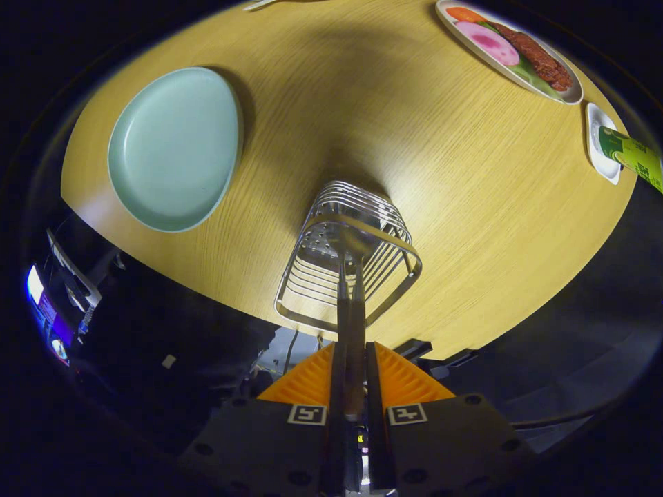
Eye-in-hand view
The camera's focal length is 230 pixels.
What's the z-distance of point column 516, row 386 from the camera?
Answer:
0.349 metres.
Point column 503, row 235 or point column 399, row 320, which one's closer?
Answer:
Point column 503, row 235.
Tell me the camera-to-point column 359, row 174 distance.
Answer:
0.193 metres.
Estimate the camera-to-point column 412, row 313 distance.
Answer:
0.301 metres.
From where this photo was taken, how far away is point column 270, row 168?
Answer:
0.196 metres.
